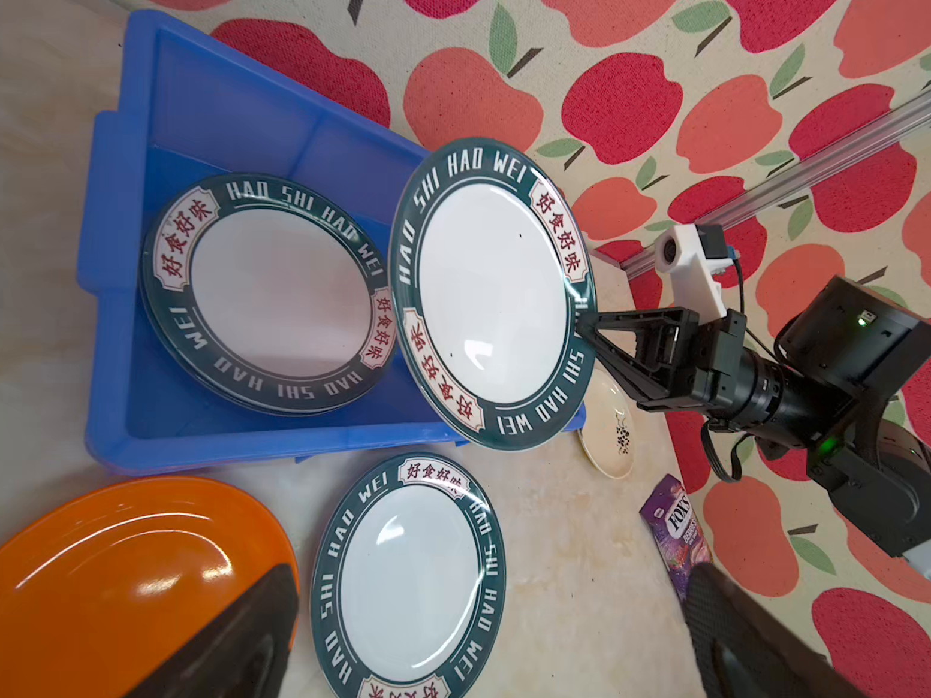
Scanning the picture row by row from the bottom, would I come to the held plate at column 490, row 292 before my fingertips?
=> No.
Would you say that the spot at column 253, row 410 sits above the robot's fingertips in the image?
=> Yes.
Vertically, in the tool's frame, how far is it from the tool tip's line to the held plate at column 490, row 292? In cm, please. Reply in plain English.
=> Go 0.3 cm up.
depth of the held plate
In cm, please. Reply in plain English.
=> 25.9 cm or so.
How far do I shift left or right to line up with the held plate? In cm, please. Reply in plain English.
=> Looks like 0.1 cm right.
